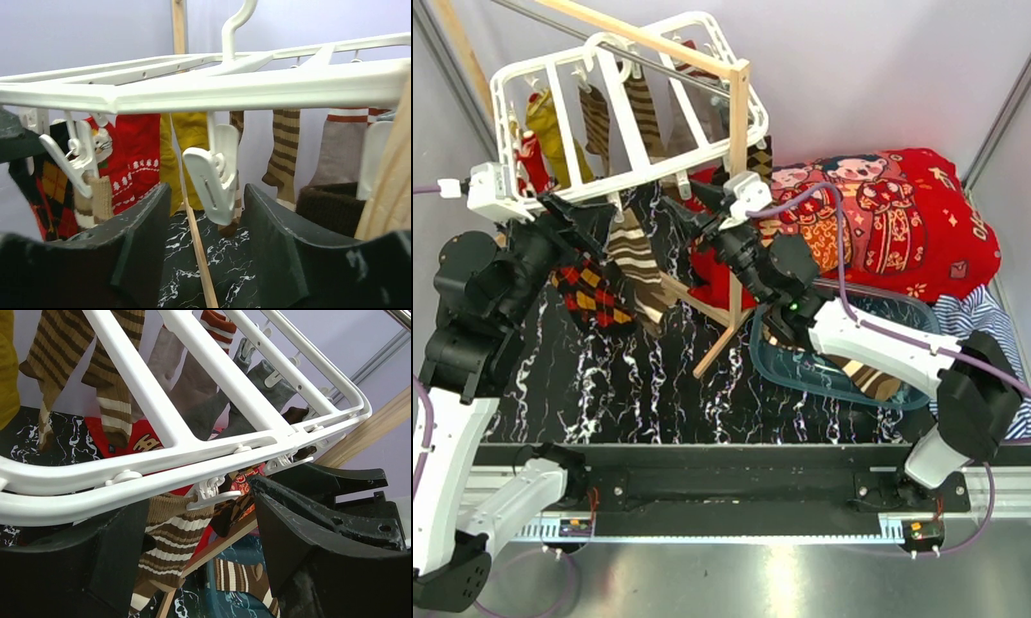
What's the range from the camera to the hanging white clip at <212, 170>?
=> ~12.3 cm
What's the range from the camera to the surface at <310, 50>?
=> ~30.4 cm
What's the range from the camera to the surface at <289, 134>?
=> ~42.0 cm
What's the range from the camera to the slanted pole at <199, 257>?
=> ~58.6 cm
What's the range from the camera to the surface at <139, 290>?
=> ~6.4 cm
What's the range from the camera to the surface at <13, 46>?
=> ~46.3 cm
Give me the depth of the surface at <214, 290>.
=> ~52.9 cm
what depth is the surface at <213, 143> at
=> ~12.6 cm
